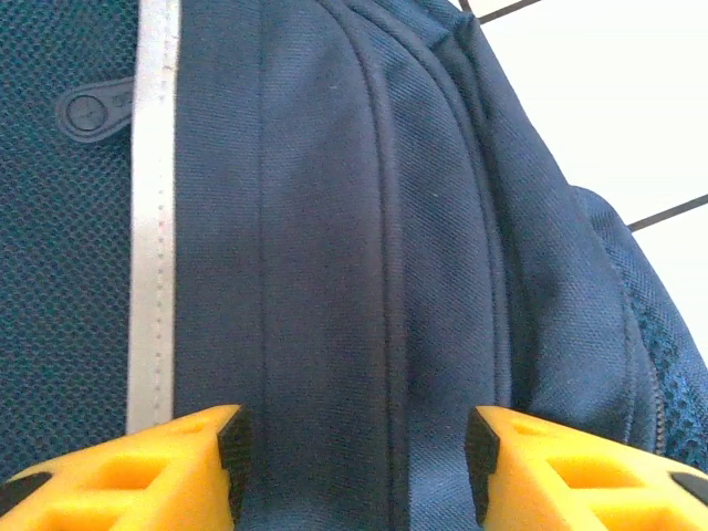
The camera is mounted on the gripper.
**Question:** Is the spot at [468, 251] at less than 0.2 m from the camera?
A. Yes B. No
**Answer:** A

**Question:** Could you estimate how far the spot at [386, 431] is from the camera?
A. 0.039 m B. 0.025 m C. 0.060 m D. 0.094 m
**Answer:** D

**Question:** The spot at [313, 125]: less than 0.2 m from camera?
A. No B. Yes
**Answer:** B

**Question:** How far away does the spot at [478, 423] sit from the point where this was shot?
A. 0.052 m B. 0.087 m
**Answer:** B

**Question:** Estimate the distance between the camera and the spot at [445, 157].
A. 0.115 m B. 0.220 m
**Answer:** A

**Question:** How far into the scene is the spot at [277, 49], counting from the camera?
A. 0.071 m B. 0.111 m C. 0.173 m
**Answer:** B

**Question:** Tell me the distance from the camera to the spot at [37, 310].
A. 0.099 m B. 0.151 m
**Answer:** A

